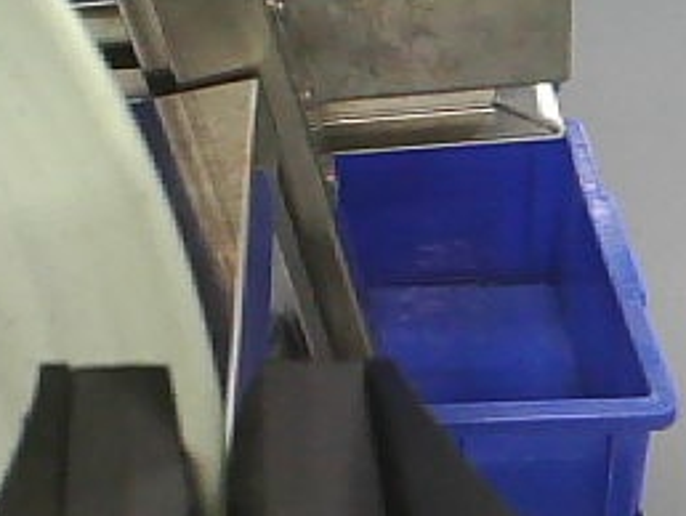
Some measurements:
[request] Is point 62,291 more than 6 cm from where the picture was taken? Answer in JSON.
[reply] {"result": true}
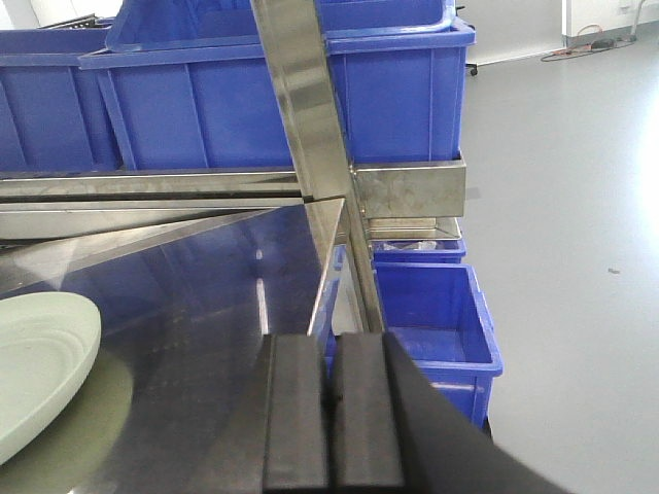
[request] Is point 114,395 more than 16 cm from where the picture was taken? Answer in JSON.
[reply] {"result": true}
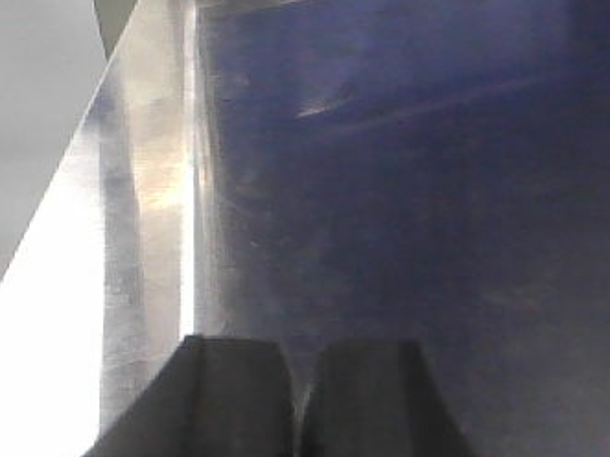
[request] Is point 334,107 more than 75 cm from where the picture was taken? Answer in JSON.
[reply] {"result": false}
